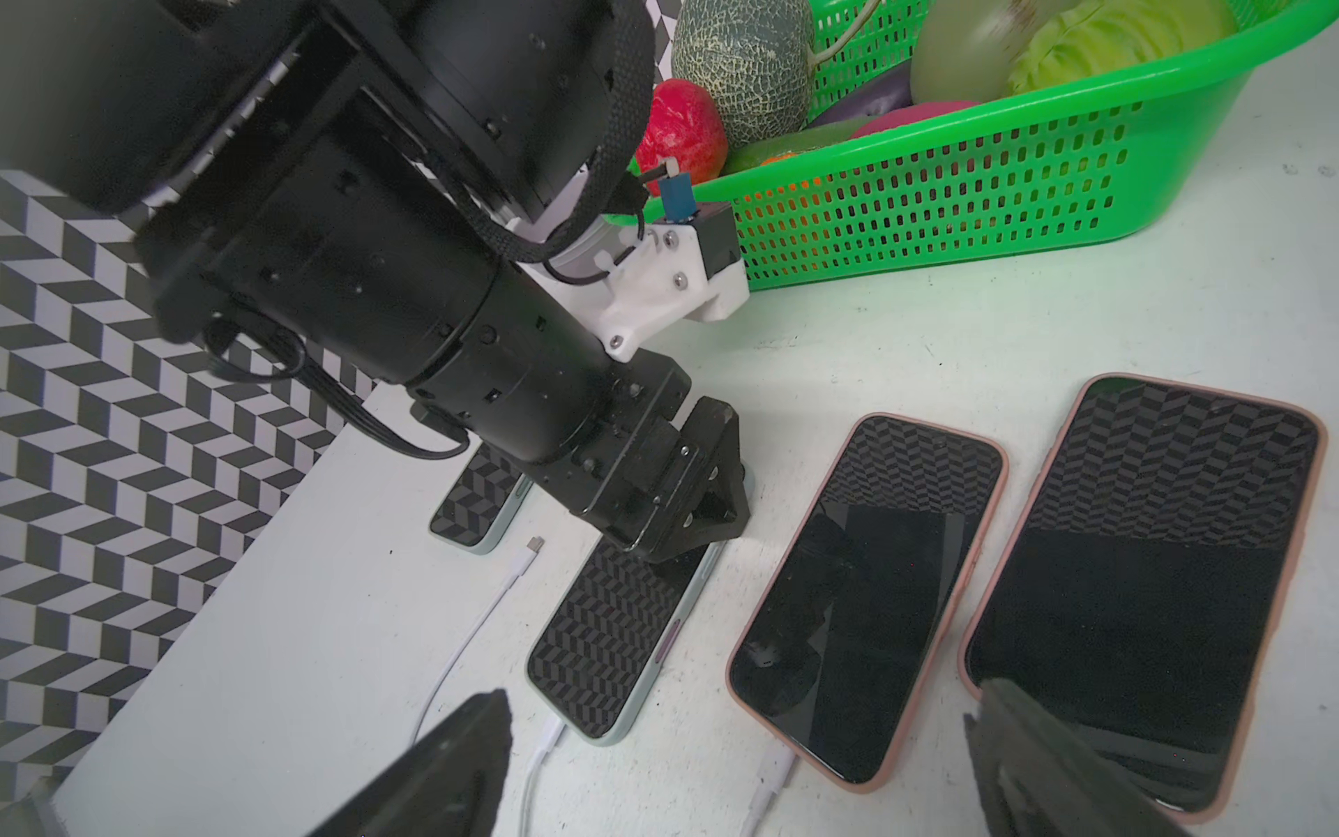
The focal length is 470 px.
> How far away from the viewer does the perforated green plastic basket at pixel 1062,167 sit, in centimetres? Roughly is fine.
around 22 cm
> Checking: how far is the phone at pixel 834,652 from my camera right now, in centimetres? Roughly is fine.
around 18 cm
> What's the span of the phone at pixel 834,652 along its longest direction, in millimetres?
around 144 mm
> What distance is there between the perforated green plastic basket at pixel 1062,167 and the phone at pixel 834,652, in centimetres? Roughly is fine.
around 23 cm
